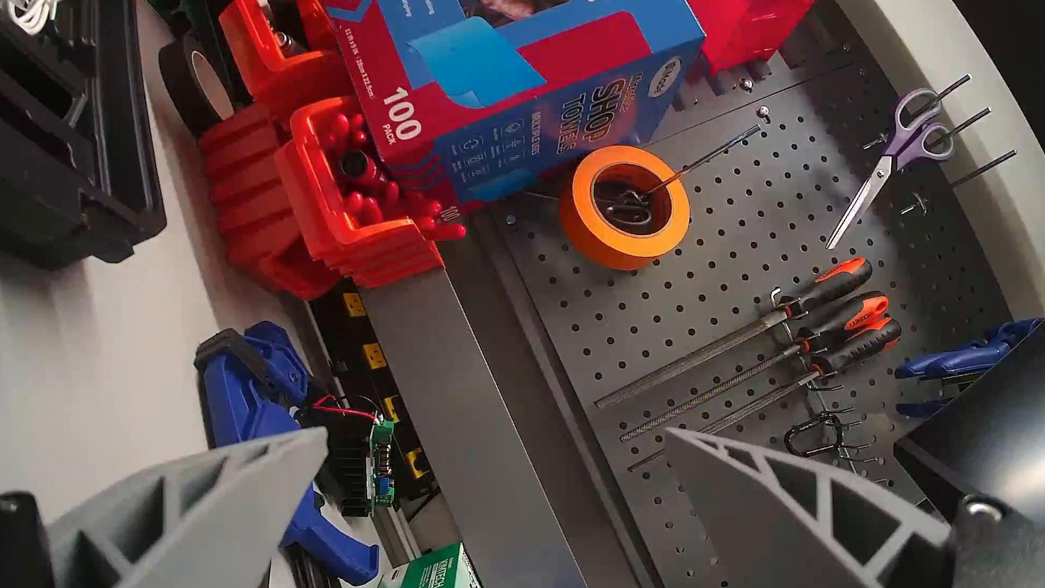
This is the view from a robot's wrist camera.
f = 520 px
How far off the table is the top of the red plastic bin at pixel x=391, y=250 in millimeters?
Its top is 141 millimetres up.
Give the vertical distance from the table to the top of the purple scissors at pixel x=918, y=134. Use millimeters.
It reaches 650 millimetres.
